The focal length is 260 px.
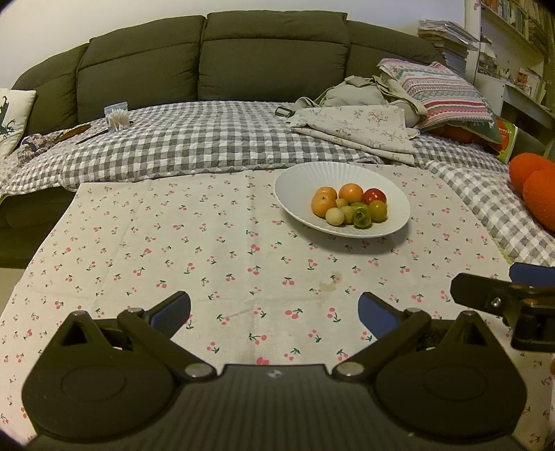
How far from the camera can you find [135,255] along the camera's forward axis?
324mm

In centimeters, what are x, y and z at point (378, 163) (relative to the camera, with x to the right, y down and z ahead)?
(23.4, -15.5, 53.0)

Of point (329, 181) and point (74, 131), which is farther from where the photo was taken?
point (74, 131)

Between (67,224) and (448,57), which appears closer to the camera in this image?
(67,224)

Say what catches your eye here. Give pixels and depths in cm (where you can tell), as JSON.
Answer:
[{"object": "small clear box", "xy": [117, 116]}, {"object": "dark green sofa", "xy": [270, 52], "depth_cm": 82.4}, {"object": "striped pillow", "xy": [440, 94], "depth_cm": 58.2}, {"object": "grey checked blanket", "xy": [215, 139], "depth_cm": 51.2}, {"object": "cherry-print cloth", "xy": [208, 250], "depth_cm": 33.6}, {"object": "white ribbed plate", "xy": [301, 180], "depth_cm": 43.5}]

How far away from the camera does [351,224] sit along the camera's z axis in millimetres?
367

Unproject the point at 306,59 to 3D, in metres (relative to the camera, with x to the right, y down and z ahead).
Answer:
(0.124, -0.672, 0.830)

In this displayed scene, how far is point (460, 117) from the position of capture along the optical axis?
0.55 m

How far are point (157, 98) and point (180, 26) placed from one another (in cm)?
35.8

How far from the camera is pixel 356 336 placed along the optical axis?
241 mm

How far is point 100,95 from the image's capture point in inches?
31.58

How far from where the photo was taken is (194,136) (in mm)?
513

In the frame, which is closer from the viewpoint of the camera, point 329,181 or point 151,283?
point 151,283

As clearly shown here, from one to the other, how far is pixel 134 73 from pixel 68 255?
87.8 centimetres

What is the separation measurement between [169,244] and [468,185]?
1.849 ft

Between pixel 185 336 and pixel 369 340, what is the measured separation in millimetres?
188

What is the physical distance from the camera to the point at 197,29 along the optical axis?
31.67 inches

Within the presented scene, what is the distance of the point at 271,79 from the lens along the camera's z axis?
33.73 inches
